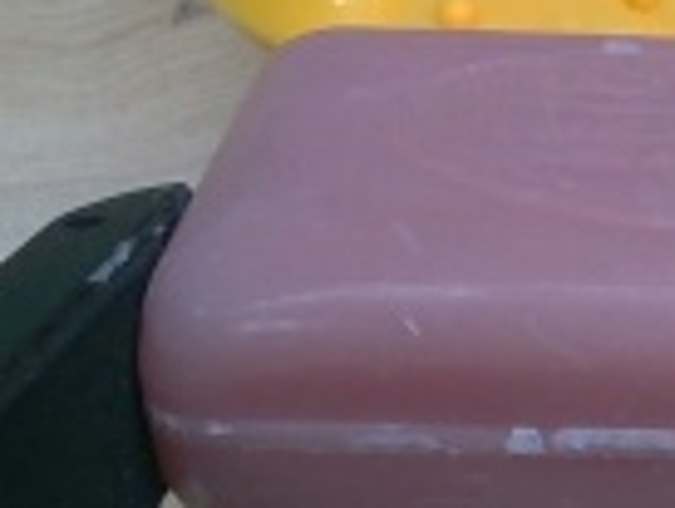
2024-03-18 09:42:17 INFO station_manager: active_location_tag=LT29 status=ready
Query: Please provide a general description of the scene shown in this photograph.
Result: A pinkish, rounded rectangular object resembling a bar of soap fills much of the view, with a faint curved outline on its top face. A dark gripper finger or similar dark part is at the left, against the end of the object. Behind them are a bright yellow object and a pale surface with a wood-like grain.
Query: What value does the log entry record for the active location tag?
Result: LT29
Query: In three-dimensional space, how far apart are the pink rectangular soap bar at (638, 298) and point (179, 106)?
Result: Somewhere around 16.4 cm.
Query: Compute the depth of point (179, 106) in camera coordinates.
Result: Approximately 22.3 cm.
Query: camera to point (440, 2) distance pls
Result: It's roughly 20.4 cm from the lens.
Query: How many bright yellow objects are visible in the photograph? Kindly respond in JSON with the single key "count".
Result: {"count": 1}
